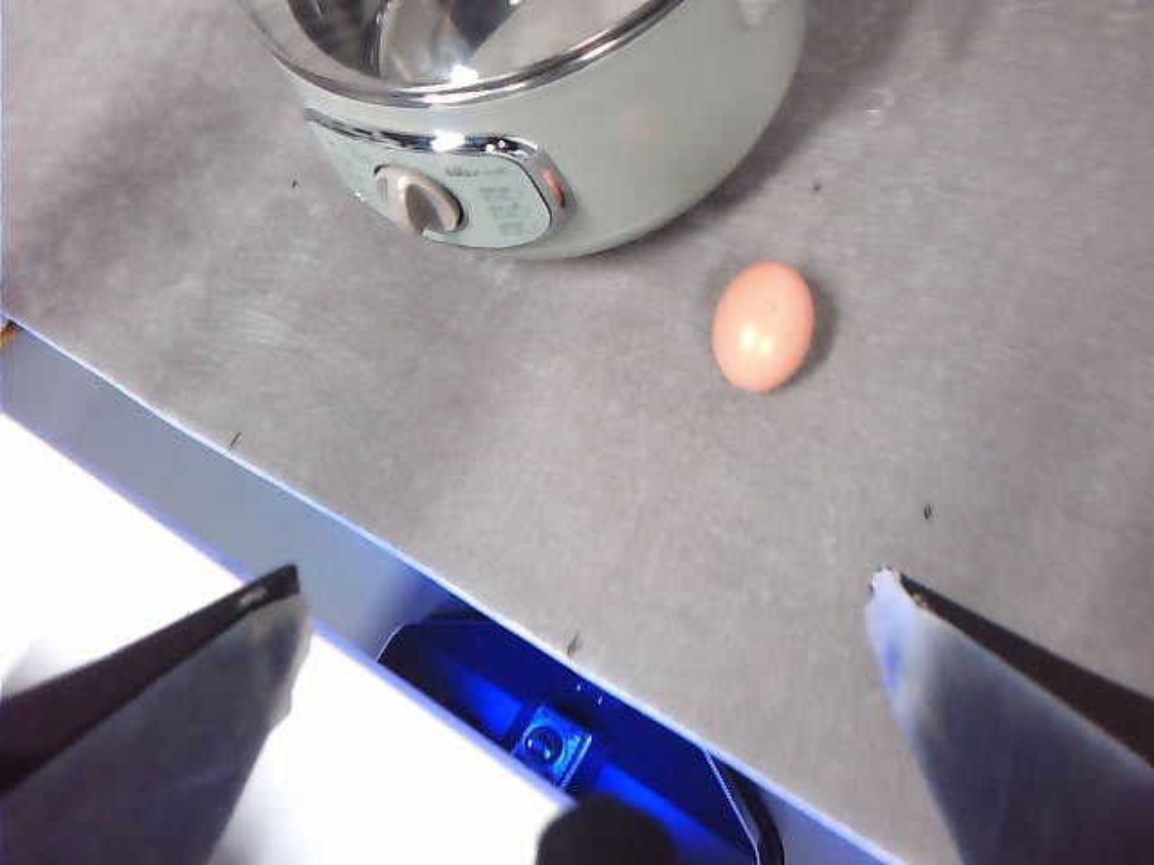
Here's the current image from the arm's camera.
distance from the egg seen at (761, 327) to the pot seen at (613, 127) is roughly 10.2cm
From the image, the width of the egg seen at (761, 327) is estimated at 4.3cm.
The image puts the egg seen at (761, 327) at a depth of 34.7cm.
